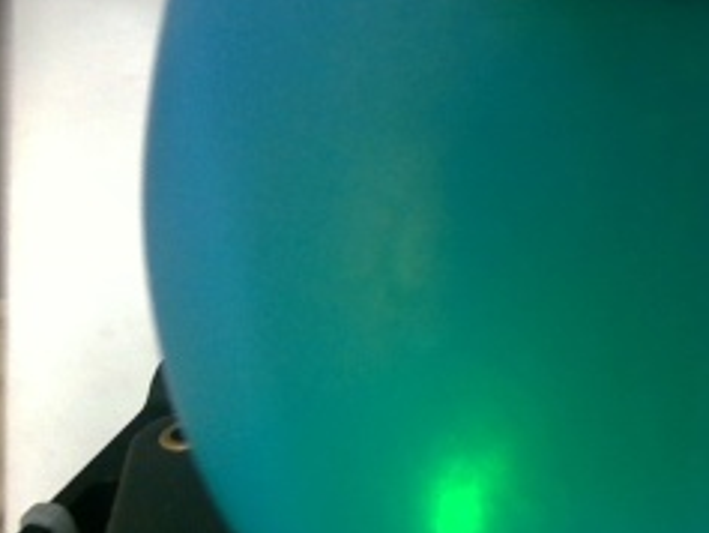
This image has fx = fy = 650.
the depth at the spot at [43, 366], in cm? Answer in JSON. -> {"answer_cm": 28.0}
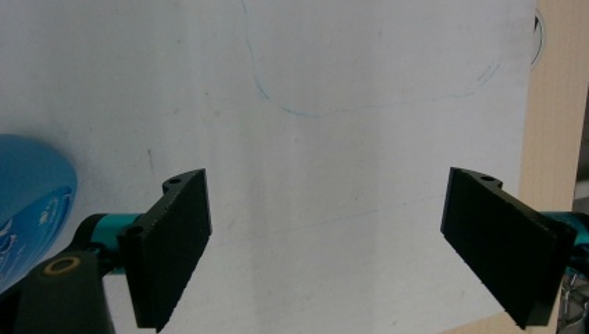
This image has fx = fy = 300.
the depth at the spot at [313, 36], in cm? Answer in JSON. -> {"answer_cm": 17.7}
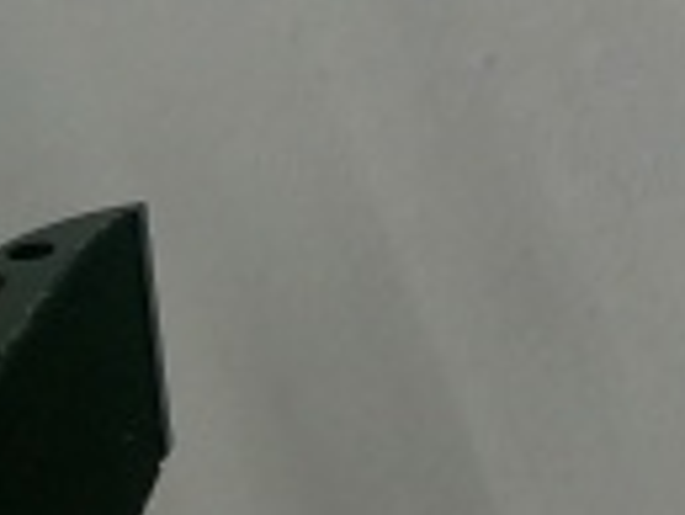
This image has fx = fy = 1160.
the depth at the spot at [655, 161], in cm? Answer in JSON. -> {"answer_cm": 19.1}
